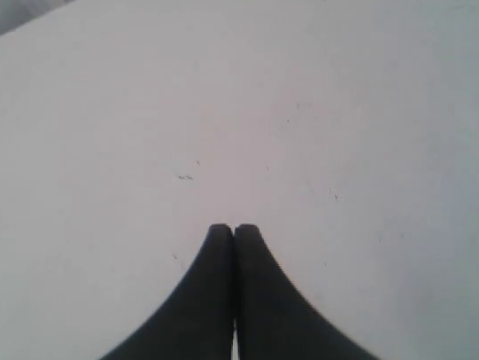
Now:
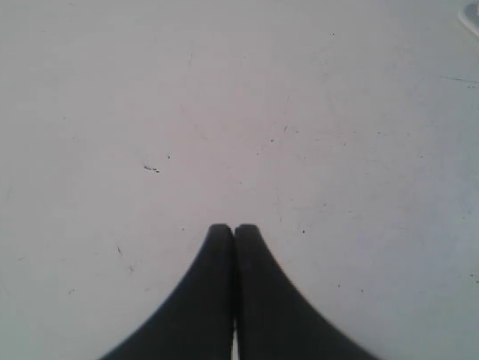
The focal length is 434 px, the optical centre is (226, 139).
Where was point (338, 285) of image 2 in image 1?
[375, 236]
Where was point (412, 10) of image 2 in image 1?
out of view
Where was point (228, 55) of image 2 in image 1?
[224, 43]
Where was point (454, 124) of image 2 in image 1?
[457, 45]
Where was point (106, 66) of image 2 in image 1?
[117, 89]
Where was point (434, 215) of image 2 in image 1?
[453, 144]
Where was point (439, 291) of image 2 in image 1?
[472, 215]
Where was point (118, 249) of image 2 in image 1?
[170, 256]
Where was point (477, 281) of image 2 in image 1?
out of view
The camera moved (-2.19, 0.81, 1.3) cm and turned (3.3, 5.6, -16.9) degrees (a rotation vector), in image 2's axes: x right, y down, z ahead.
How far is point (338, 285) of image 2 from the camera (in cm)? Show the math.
Same point in image 1: (375, 236)
Lens distortion: small
Corrected for the turn = (375, 236) rotated by (-3.3, -5.6, 16.9) degrees = (294, 292)
Parallax in x = 294 − 338 = -44 px
Pixels from centre = 294 − 226 = 68 px
Depth = (focal length × move right − pixels from centre × move ahead) / parallax = (434 × (-2.19) − 68 × 1.3) / (-44) = (-950.46 − 88.4) / (-44) = -1038.86 / (-44) = 23.6 cm
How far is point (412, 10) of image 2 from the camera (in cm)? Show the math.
Same point in image 1: out of view, so can't triangulate
Depth by eye ≈ 46.1 cm
